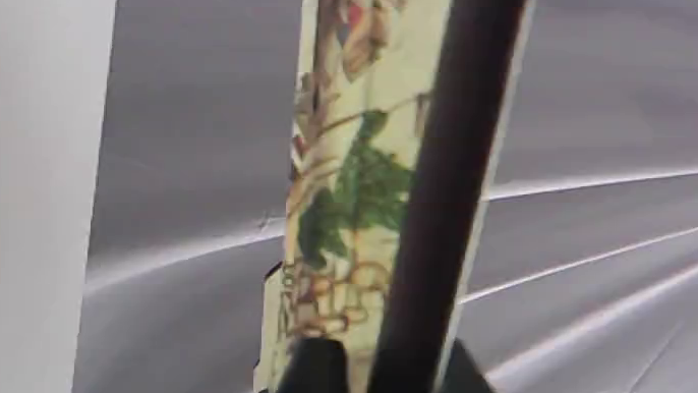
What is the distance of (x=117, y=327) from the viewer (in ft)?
5.107

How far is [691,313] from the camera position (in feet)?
4.929

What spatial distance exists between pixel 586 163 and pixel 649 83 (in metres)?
0.144

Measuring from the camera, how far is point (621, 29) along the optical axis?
3.909ft

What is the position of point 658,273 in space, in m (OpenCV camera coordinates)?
(0.489, 0.121, 1.443)

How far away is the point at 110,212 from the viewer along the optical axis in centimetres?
142.2

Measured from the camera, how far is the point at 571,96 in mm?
1251

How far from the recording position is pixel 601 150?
4.262ft

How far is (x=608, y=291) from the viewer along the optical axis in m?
1.466

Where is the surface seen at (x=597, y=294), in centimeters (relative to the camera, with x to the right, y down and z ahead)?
(40.0, 15.8, 146.9)

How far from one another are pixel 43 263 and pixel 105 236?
100.0 centimetres

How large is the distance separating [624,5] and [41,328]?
90.7 centimetres

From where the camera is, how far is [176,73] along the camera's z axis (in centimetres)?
130.9

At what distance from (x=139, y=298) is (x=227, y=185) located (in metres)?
0.272

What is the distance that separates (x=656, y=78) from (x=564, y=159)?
0.554 ft

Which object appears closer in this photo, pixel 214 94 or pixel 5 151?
pixel 5 151

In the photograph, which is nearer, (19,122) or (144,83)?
(19,122)

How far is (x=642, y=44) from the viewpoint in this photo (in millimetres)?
1204

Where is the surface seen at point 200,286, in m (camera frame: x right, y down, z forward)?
(-0.242, 0.148, 1.507)

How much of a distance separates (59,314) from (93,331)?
1.082 meters
